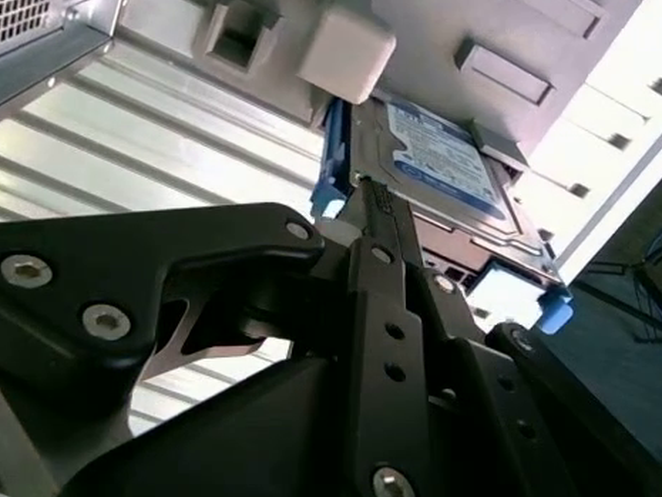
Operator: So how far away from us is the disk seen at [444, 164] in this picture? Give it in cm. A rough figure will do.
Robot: It's roughly 27 cm from the lens.
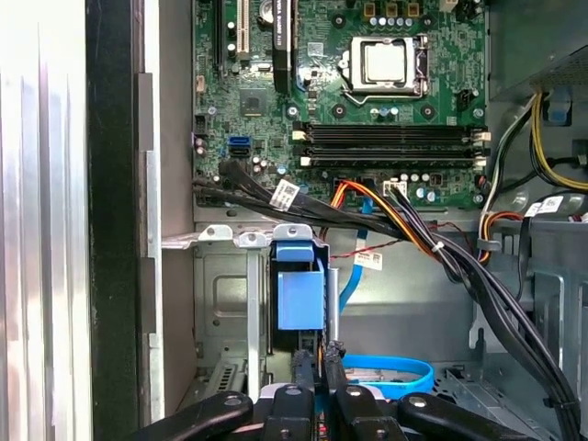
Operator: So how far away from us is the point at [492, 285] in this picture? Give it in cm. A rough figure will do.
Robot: It's roughly 23 cm from the lens.
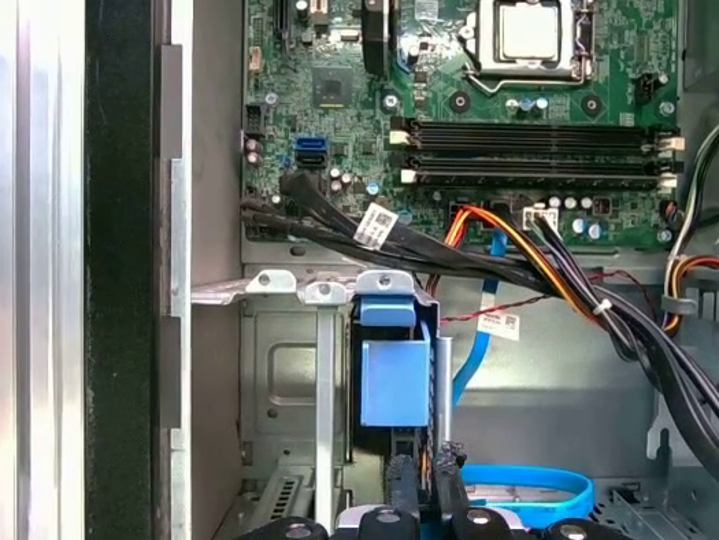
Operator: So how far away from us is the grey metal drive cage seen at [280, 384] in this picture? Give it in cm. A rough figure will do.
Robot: It's roughly 32 cm from the lens.
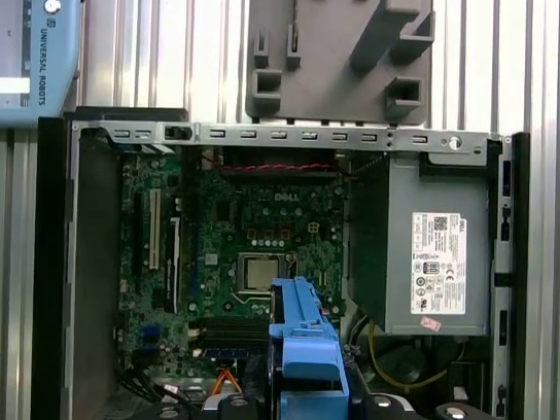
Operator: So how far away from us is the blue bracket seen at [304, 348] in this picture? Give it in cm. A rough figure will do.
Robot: It's roughly 14 cm from the lens.
